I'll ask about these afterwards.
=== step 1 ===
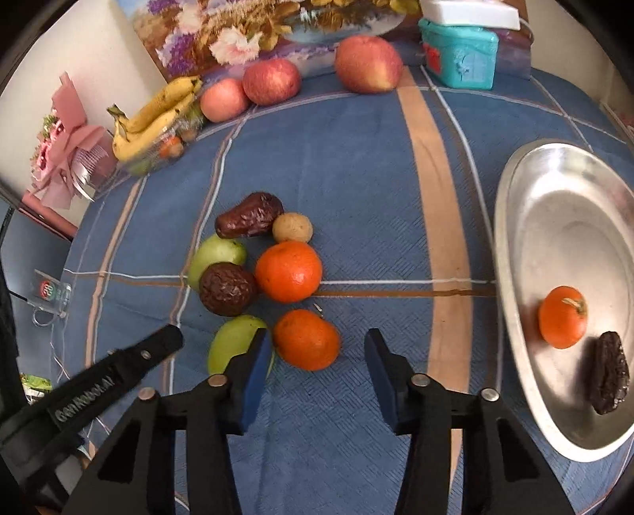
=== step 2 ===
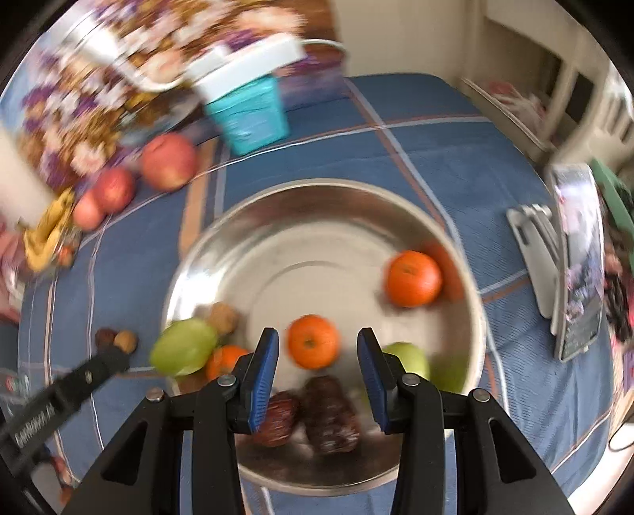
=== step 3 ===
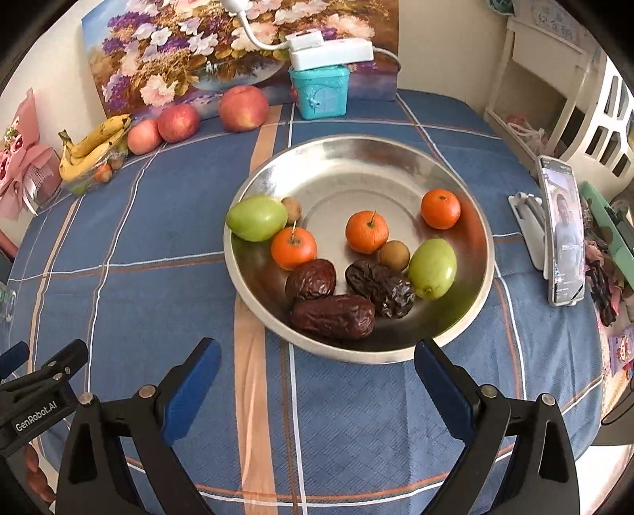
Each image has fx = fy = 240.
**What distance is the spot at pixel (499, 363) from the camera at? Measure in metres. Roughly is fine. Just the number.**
0.15

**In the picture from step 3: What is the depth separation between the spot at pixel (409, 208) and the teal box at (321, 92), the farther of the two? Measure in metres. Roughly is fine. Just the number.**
0.05

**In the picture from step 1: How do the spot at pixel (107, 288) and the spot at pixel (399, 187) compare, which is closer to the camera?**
spot at pixel (399, 187)

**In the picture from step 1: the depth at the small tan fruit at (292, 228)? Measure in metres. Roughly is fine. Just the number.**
0.15

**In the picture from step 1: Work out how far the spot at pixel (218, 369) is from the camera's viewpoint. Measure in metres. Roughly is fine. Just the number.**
0.12

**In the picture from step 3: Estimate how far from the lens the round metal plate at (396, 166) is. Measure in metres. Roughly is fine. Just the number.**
0.24

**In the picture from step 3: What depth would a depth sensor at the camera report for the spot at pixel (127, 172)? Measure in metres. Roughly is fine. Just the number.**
0.31

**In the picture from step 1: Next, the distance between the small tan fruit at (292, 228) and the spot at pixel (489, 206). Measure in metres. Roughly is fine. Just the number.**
0.14

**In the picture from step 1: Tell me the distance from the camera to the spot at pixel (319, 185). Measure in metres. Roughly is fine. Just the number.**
0.18

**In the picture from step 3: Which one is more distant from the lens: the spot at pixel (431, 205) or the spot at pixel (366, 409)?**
spot at pixel (431, 205)

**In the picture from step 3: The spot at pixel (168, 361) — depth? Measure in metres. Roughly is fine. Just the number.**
0.17

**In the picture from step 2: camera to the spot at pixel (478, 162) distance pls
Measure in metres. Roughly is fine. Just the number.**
0.21

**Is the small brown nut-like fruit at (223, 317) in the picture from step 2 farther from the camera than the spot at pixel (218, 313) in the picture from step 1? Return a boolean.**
true

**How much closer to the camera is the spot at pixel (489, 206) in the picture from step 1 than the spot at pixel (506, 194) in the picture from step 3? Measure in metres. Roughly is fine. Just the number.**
0.10

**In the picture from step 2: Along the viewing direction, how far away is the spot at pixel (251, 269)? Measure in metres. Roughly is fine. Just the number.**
0.20

